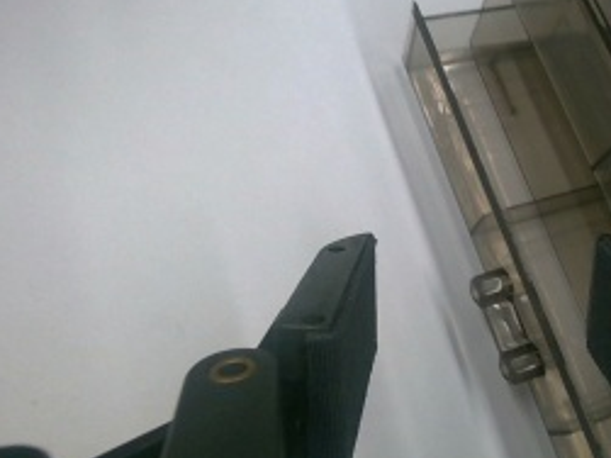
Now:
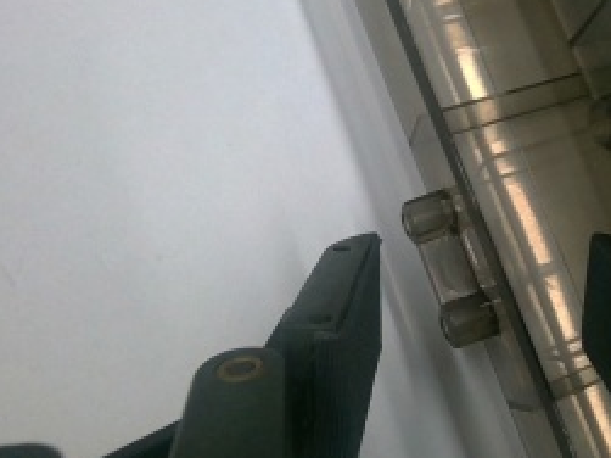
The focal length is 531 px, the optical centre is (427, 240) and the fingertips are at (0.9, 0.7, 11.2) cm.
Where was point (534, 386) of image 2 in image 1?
[574, 412]
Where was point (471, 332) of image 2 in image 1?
[523, 374]
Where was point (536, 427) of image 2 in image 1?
[574, 447]
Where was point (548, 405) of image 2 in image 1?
[586, 427]
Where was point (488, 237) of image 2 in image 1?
[537, 300]
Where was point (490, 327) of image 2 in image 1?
[537, 370]
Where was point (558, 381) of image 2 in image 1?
[596, 408]
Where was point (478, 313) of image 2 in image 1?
[528, 359]
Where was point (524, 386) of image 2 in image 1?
[565, 413]
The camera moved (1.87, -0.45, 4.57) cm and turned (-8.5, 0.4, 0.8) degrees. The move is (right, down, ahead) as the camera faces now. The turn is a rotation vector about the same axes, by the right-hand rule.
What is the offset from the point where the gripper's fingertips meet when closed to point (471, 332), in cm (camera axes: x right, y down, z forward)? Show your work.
In image 1: (523, 374)
Lens distortion: small
Corrected for the turn = (523, 374) rotated by (8.5, -0.4, -0.8) degrees = (518, 291)
Parallax in x = 518 - 471 = 47 px
Pixels from centre = 518 - 427 = 91 px
Depth = (focal length * move right - pixels from centre * move ahead) / parallax = (531 * 1.87 - 91 * 4.57) / 47 = (992.97 - 415.87) / 47 = 577.1 / 47 = 12.3 cm
Right of the camera = (x - centre x) * depth / focal length = (471 - 427) * 12.3 / 531 = 1.0 cm
Down from the camera = (y - centre y) * depth / focal length = (332 - 240) * 12.3 / 531 = 2.1 cm
Offset = (right, down, depth) - fingertips = (1.0, 2.1, 12.3) - (0.9, 0.7, 11.2) = (0.1, 1.4, 1.1) cm
Between the fingers? maybe
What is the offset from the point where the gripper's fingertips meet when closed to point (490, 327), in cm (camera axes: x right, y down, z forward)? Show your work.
In image 1: (537, 370)
Lens distortion: small
Corrected for the turn = (537, 370) rotated by (8.5, -0.4, -0.8) degrees = (532, 287)
Parallax in x = 532 - 490 = 42 px
Pixels from centre = 532 - 427 = 105 px
Depth = (focal length * move right - pixels from centre * move ahead) / parallax = (531 * 1.87 - 105 * 4.57) / 42 = (992.97 - 479.85) / 42 = 513.12 / 42 = 12.2 cm
Right of the camera = (x - centre x) * depth / focal length = (490 - 427) * 12.2 / 531 = 1.4 cm
Down from the camera = (y - centre y) * depth / focal length = (327 - 240) * 12.2 / 531 = 2.0 cm
Offset = (right, down, depth) - fingertips = (1.4, 2.0, 12.2) - (0.9, 0.7, 11.2) = (0.5, 1.3, 1.0) cm
Between the fingers? maybe
